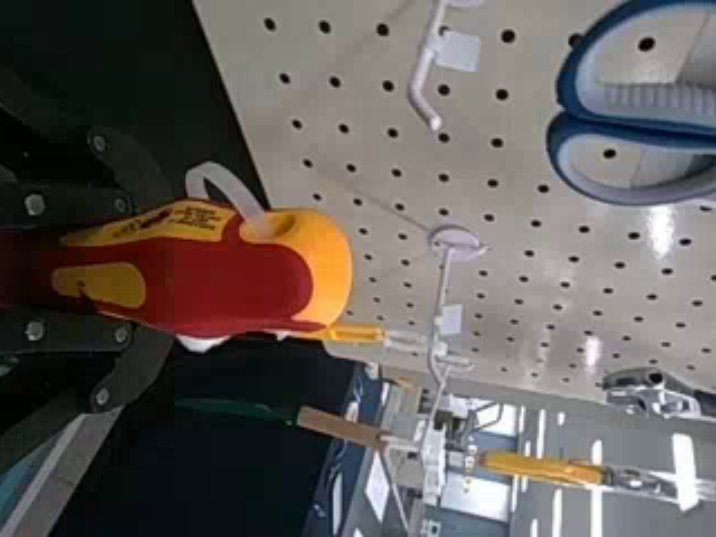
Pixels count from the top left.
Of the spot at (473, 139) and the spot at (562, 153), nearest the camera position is the spot at (562, 153).
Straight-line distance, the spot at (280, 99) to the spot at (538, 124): 14.1 cm.
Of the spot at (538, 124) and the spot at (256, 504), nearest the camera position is the spot at (538, 124).
